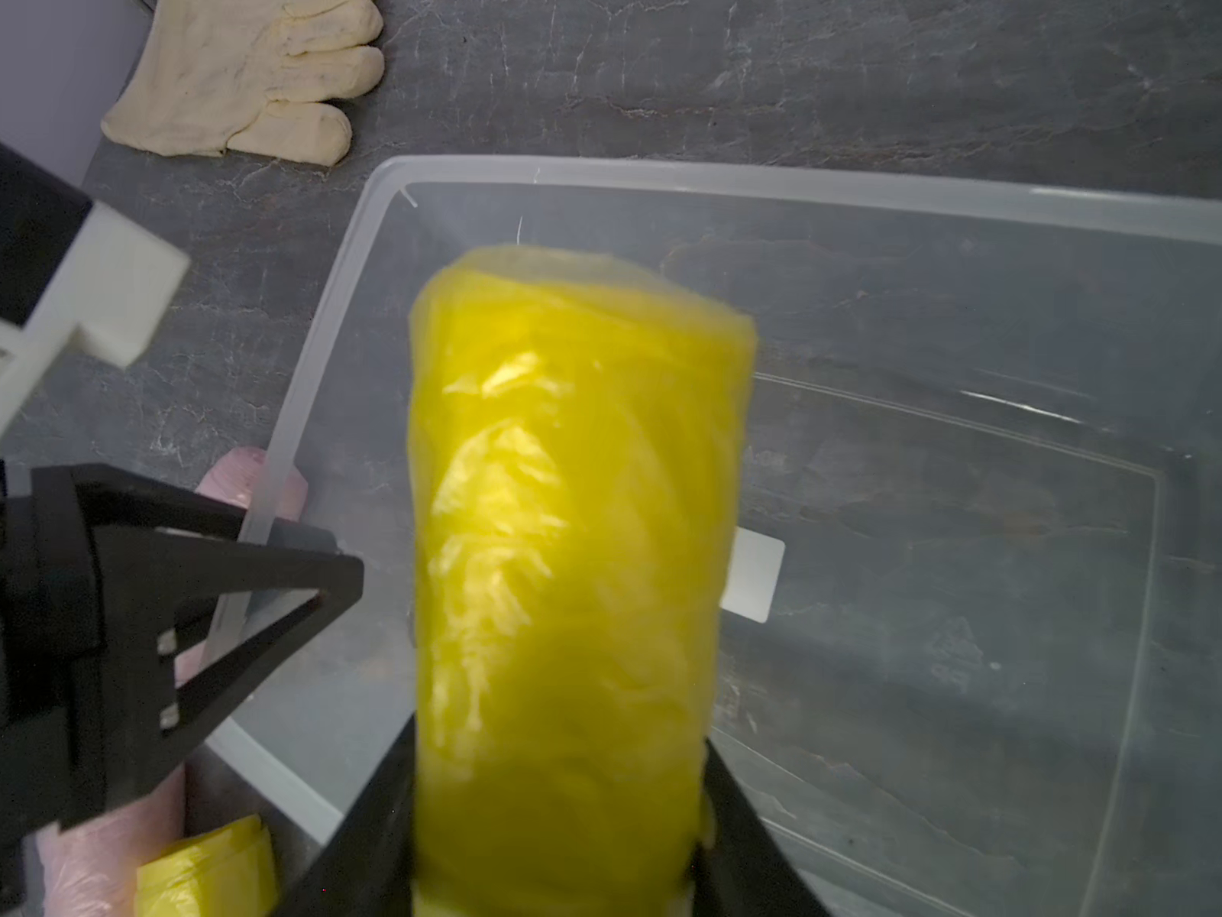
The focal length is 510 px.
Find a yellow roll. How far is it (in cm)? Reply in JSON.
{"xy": [576, 517], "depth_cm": 6.0}
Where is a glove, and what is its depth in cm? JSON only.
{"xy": [259, 70], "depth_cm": 35.4}
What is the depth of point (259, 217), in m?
0.336
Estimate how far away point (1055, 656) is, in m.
0.167
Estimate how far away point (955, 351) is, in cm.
19.2
